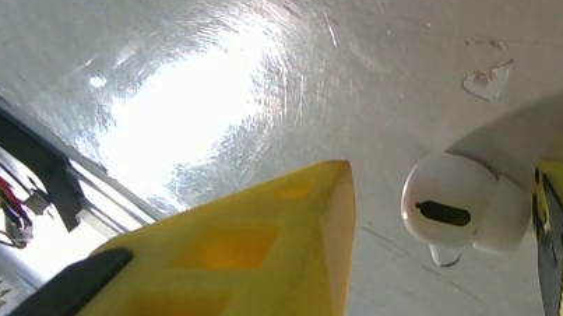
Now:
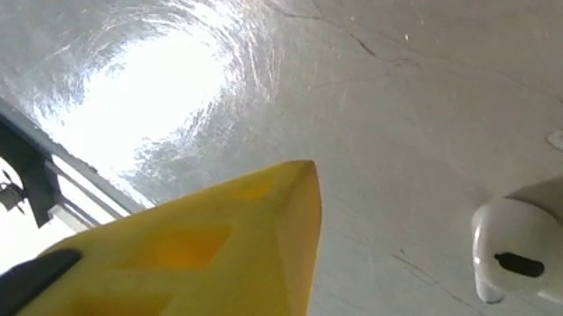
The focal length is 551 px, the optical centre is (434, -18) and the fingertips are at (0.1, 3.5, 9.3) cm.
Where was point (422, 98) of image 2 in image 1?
[348, 56]
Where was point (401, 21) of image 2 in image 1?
out of view
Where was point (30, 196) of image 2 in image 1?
[55, 201]
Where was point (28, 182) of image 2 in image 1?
[52, 187]
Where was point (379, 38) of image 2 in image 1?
out of view
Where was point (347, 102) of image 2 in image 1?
[288, 71]
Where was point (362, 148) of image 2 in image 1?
[312, 118]
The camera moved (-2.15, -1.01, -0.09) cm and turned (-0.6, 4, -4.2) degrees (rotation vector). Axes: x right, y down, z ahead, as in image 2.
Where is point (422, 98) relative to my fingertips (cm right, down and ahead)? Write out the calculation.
Match in image 1: (348, 56)
Lens distortion: small
Corrected for the turn = (348, 56) rotated by (0.6, -4, 4.2) degrees = (303, 43)
Shift in x = 303 - 422 = -119 px
Pixels from centre = 303 - 434 = -131 px
Depth = (focal length * move right - pixels from centre * move ahead) / shift = (551 * (-2.15) - (-131) * (-0.09)) / (-119) = (-1184.65 - 11.79) / (-119) = -1196.44 / (-119) = 10.1 cm
Right of the camera = (x - centre x) * depth / focal length = (422 - 434) * 10.1 / 551 = -0.2 cm
Down from the camera = (y - centre y) * depth / focal length = (98 - (-18)) * 10.1 / 551 = 2.1 cm
Offset = (right, down, depth) - fingertips = (-0.2, 2.1, 10.1) - (0.1, 3.5, 9.3) = (-0.3, -1.4, 0.8) cm
Between the fingers? maybe
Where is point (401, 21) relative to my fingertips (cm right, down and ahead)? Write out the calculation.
Match in image 1: out of view, so can't triangulate
Depth ~ 9.2 cm
Right of the camera = (x - centre x) * depth / focal length = (401 - 434) * 9.2 / 551 = -0.6 cm
Down from the camera = (y - centre y) * depth / focal length = (21 - (-18)) * 9.2 / 551 = 0.7 cm
Offset = (right, down, depth) - fingertips = (-0.6, 0.7, 9.2) - (0.1, 3.5, 9.3) = (-0.7, -2.8, -0.1) cm
Between the fingers? no
